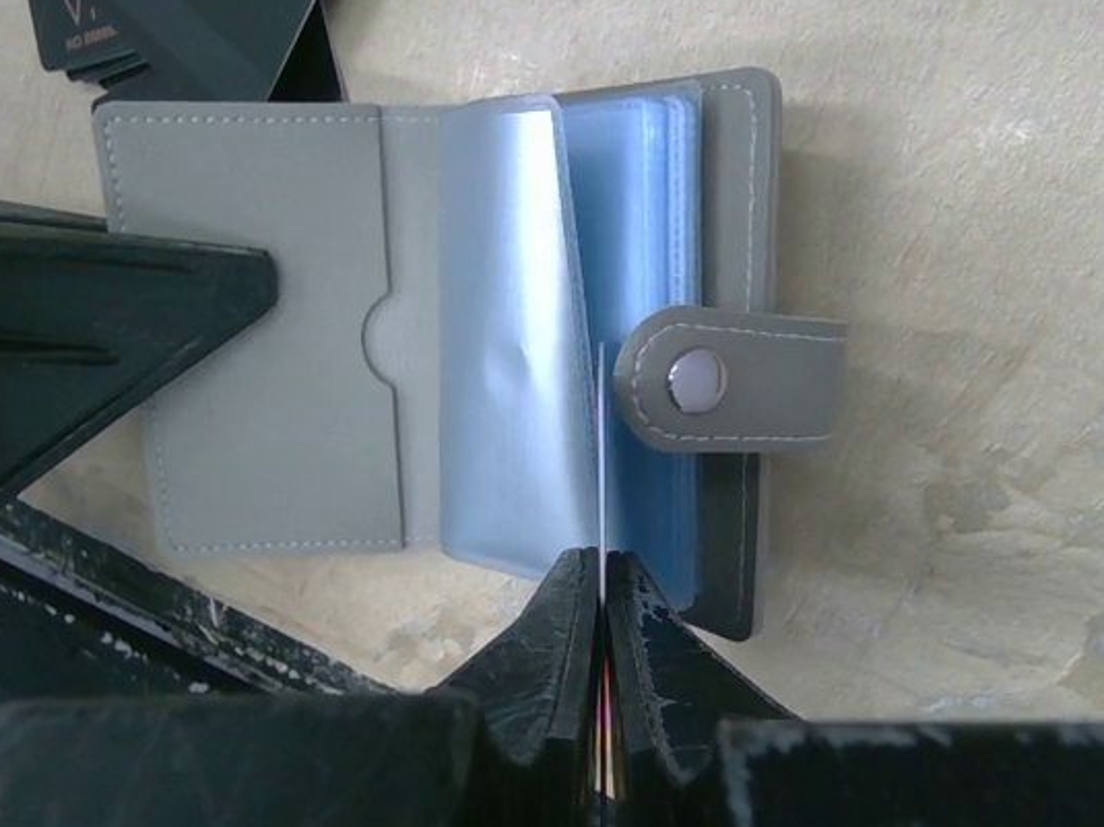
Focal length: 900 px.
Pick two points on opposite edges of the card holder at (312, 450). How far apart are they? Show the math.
Actual size ≈ 8.7 cm
Edge pixels: (463, 107), (488, 562)
Size in pixels = √((488 − 463)² + (562 − 107)²) = 456 px
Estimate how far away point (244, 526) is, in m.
0.212
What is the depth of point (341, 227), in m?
0.196
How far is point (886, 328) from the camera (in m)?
0.176
